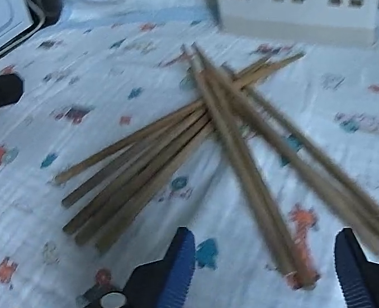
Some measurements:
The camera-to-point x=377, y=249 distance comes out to 16 centimetres.
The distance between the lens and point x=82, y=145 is 30 centimetres.
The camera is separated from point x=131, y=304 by 8 centimetres.
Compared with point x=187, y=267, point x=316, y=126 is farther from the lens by 14 centimetres.
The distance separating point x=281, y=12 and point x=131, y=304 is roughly 35 centimetres.
